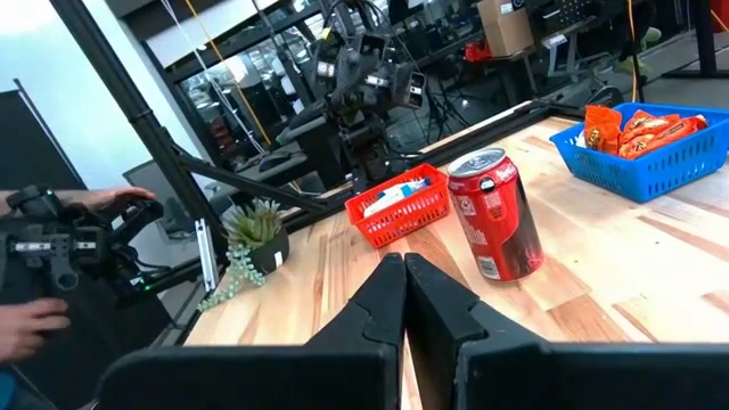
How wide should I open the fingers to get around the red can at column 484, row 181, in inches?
2.4 in
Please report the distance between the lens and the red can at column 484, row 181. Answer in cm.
31.7 cm
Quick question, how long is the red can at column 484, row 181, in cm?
12.8 cm
